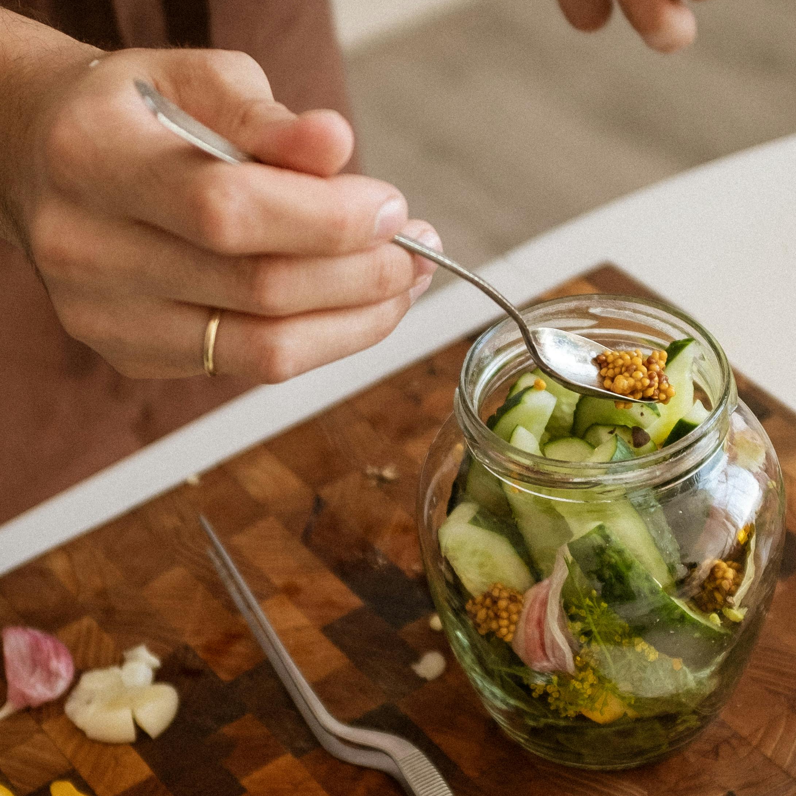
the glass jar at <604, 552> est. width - 10.3 cm
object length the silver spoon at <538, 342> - 17.3 cm
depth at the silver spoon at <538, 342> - 64.0 cm
